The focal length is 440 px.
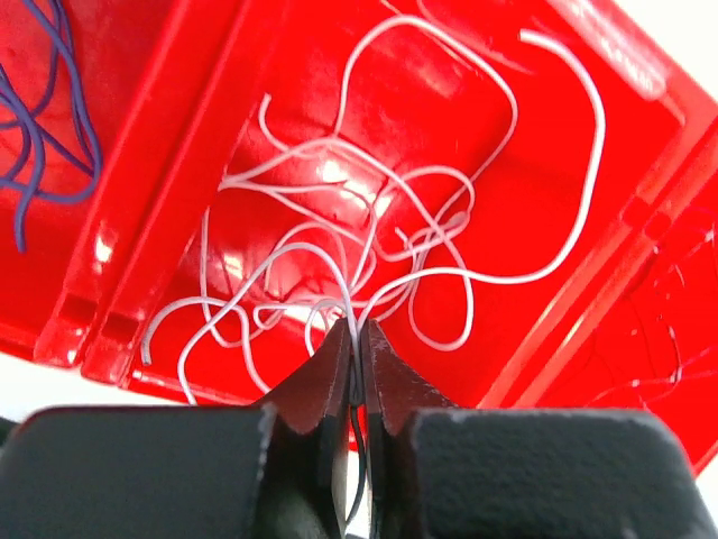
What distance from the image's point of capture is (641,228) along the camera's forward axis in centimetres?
12.4

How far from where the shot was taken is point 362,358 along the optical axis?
107 millimetres

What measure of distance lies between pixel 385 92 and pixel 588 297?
10.2 cm

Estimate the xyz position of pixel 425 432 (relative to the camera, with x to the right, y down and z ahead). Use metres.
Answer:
(0.005, 0.011, 0.032)

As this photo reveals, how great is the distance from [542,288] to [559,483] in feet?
0.401

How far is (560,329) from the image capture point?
0.447 feet

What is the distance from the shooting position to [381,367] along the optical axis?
0.098m

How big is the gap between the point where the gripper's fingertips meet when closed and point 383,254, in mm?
53

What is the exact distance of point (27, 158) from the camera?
0.151 m

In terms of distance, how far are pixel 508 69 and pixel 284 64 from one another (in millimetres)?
83

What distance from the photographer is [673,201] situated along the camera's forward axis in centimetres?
12.2

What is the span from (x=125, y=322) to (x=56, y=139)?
9.0cm

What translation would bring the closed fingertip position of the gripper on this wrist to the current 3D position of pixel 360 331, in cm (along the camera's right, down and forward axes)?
(0.1, -0.1, -2.2)

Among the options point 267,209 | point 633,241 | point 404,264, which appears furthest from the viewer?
point 404,264

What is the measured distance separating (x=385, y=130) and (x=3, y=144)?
0.438 ft

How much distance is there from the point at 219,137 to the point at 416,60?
101 millimetres

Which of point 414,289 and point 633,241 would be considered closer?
point 633,241

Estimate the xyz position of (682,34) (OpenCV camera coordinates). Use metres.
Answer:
(0.137, -0.103, 0.186)

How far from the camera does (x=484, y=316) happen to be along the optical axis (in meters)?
0.166

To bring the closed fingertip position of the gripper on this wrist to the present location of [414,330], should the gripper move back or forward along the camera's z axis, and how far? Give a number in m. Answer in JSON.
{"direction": "forward", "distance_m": 0.043}

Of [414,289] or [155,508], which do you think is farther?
[414,289]

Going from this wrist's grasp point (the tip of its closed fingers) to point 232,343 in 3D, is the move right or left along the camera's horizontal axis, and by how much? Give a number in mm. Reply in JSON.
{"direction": "left", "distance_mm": 55}

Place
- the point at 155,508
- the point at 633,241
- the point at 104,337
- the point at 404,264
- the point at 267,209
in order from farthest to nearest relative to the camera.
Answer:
1. the point at 404,264
2. the point at 267,209
3. the point at 633,241
4. the point at 104,337
5. the point at 155,508

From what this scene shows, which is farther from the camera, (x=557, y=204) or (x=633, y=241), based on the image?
(x=557, y=204)

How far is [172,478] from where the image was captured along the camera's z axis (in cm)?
3.0

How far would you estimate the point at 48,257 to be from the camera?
0.538ft

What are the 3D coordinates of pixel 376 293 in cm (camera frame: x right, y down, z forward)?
(0.6, 0.8, 19.6)
